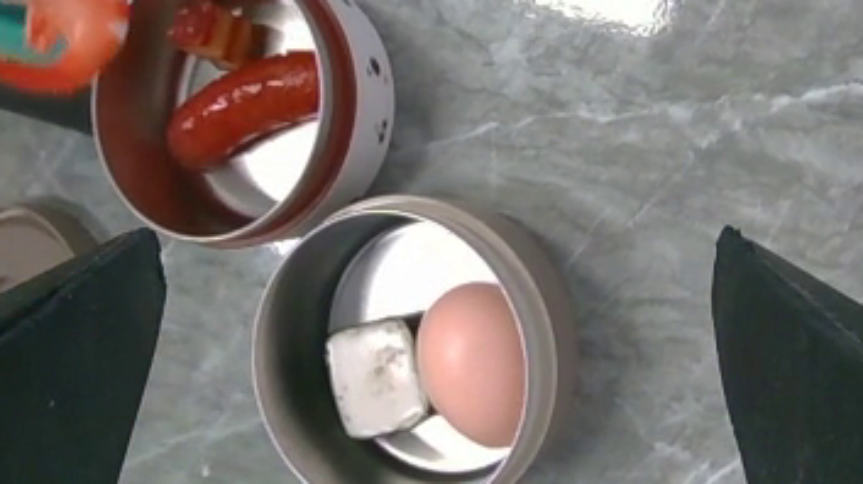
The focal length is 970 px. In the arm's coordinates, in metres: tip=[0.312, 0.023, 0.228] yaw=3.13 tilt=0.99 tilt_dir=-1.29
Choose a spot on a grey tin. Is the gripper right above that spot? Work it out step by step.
Grey tin: pixel (543, 316)
Where the gripper would land: (696, 218)
Gap right in the picture ≈ -0.043 m
Gap up in the picture ≈ -0.032 m
Picture right, in the arm's axes = (cos(yaw), sin(yaw)) = (cos(3.13), sin(3.13)) = (-1.000, 0.012)
Picture up, in the arm's axes = (-sin(yaw), cos(yaw)) = (-0.012, -1.000)
Move = gap right × picture right + gap up × picture up = -0.043 × (-1.000, 0.012) + (-0.032) × (-0.012, -1.000) = (0.043, 0.031) m
Goal = tip + move = (0.312, 0.023) + (0.043, 0.031) = (0.355, 0.054) m
Distance to move = √(0.043² + 0.031²) = 0.053 m
Lined up (within 0.02 m)? 0.053 ≥ 0.02, so no
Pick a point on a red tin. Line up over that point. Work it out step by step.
Red tin: pixel (370, 106)
Where the gripper would land: (696, 218)
Gap right in the picture ≈ -0.116 m
Gap up in the picture ≈ 0.042 m
Picture right, in the arm's axes = (cos(yaw), sin(yaw)) = (cos(3.13), sin(3.13)) = (-1.000, 0.012)
Picture up, in the arm's axes = (-sin(yaw), cos(yaw)) = (-0.012, -1.000)
Move = gap right × picture right + gap up × picture up = -0.116 × (-1.000, 0.012) + 0.042 × (-0.012, -1.000) = (0.115, -0.043) m
Goal = tip + move = (0.312, 0.023) + (0.115, -0.043) = (0.427, -0.020) m
Distance to move = √(0.115² + (-0.043)²) = 0.123 m
Lined up already (within 0.02 m)? 0.123 ≥ 0.02, so no
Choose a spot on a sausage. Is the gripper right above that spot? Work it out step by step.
Sausage: pixel (248, 106)
Where the gripper would land: (696, 218)
Gap right in the picture ≈ -0.169 m
Gap up in the picture ≈ 0.043 m
Picture right, in the arm's axes = (cos(yaw), sin(yaw)) = (cos(3.13), sin(3.13)) = (-1.000, 0.012)
Picture up, in the arm's axes = (-sin(yaw), cos(yaw)) = (-0.012, -1.000)
Move = gap right × picture right + gap up × picture up = -0.169 × (-1.000, 0.012) + 0.043 × (-0.012, -1.000) = (0.168, -0.045) m
Goal = tip + move = (0.312, 0.023) + (0.168, -0.045) = (0.480, -0.022) m
Distance to move = √(0.168² + (-0.045)²) = 0.174 m
Lined up (within 0.02 m)? 0.174 ≥ 0.02, so no
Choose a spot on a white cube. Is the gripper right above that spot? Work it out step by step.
White cube: pixel (377, 375)
Where the gripper would land: (696, 218)
Gap right in the picture ≈ -0.111 m
Gap up in the picture ≈ -0.059 m
Picture right, in the arm's axes = (cos(yaw), sin(yaw)) = (cos(3.13), sin(3.13)) = (-1.000, 0.012)
Picture up, in the arm's axes = (-sin(yaw), cos(yaw)) = (-0.012, -1.000)
Move = gap right × picture right + gap up × picture up = -0.111 × (-1.000, 0.012) + (-0.059) × (-0.012, -1.000) = (0.112, 0.058) m
Goal = tip + move = (0.312, 0.023) + (0.112, 0.058) = (0.424, 0.081) m
Distance to move = √(0.112² + 0.058²) = 0.126 m
Lined up (within 0.02 m)? 0.126 ≥ 0.02, so no
